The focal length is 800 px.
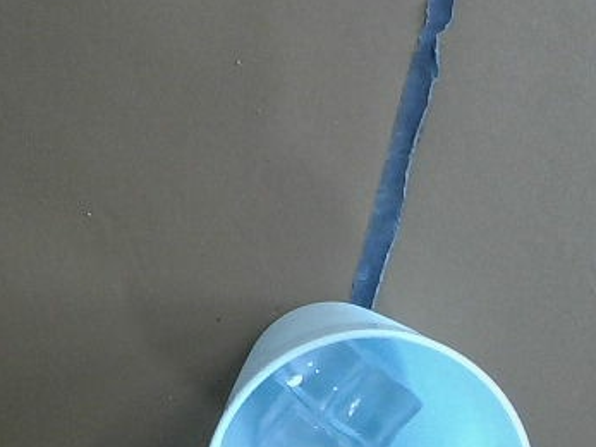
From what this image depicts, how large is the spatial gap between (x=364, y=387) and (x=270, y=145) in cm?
8.6

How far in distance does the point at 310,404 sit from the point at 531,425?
77 millimetres

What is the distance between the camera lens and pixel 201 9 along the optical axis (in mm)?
256

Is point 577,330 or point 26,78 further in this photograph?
point 577,330

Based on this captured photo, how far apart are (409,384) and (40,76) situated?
15.7 centimetres

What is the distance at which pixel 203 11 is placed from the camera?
25.7 centimetres

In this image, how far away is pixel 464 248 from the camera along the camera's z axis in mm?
272

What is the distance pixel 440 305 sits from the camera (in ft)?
0.90

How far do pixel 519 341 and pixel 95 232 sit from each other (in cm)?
14.7

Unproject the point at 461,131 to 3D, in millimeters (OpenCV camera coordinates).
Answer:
(55, -31, 268)

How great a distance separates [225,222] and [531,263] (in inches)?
4.10

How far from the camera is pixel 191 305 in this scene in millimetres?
267

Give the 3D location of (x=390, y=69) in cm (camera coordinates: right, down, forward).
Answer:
(3.1, -5.1, 26.4)

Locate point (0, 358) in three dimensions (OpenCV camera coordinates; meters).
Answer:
(-0.098, 0.044, 0.264)

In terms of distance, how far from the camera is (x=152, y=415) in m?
0.27

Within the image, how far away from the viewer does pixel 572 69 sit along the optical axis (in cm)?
26.9

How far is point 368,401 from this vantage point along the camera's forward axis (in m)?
0.27

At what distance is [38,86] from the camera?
0.26m

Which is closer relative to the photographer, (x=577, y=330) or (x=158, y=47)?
(x=158, y=47)

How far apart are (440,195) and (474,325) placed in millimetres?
46
